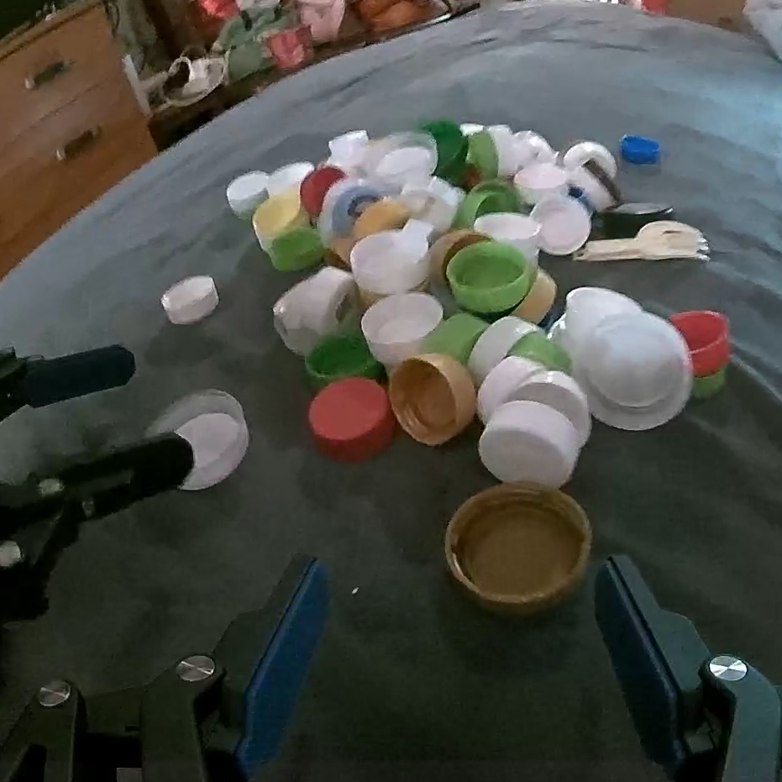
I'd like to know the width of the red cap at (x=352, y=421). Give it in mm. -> Around 27 mm across.
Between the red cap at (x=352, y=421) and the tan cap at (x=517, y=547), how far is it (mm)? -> 65 mm or so.
